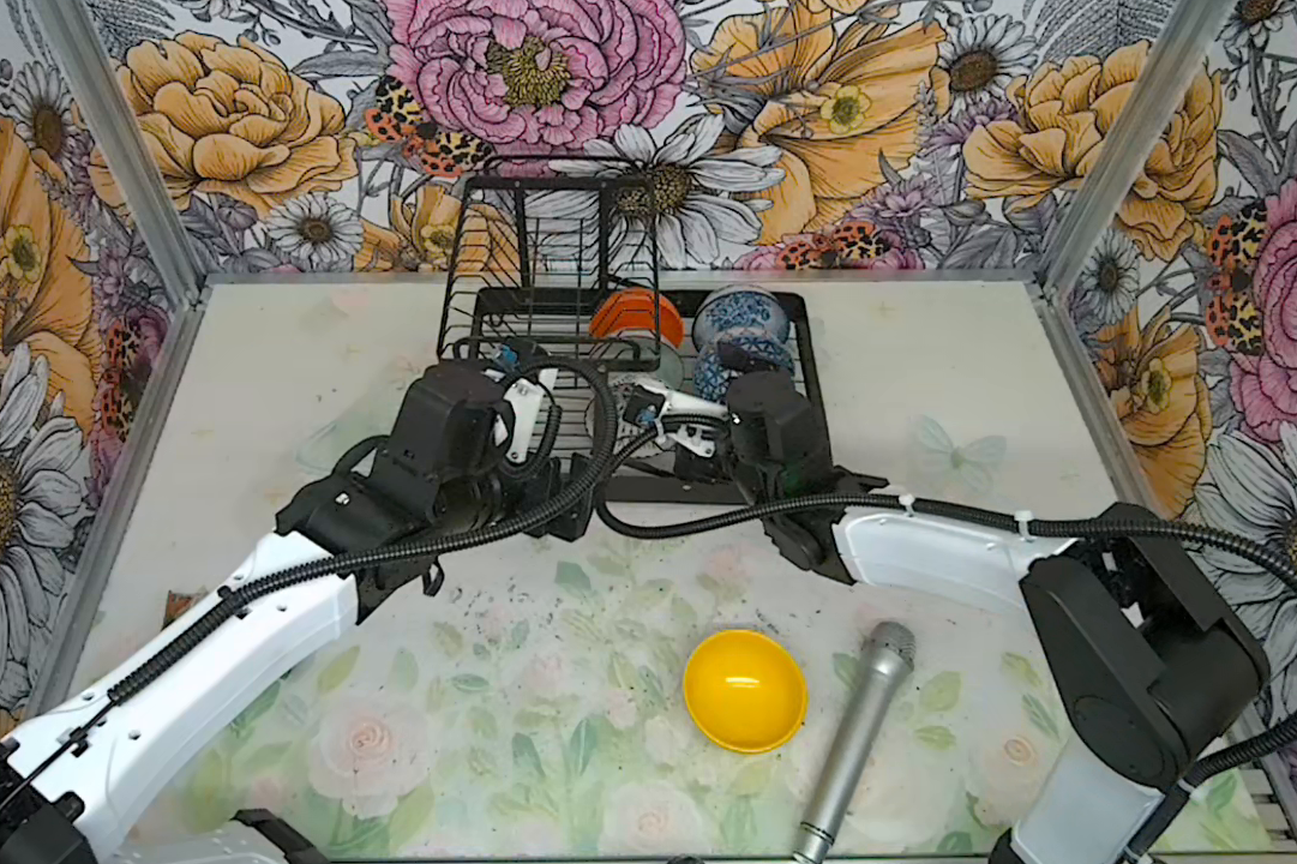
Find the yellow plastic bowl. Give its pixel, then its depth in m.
(743, 691), 0.865 m
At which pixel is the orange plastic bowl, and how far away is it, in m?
(664, 316), 1.088 m
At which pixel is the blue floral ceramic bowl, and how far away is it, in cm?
(737, 306), 113.1 cm
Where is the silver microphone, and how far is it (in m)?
(889, 651), 0.865 m
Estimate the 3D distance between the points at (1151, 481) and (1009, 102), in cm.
48.0
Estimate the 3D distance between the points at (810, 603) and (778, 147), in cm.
54.8
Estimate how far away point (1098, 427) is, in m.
1.11
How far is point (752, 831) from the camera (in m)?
0.80
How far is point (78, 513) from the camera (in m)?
1.02
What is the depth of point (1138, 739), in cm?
48.2
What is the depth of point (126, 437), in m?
1.13
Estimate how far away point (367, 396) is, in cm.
112.1
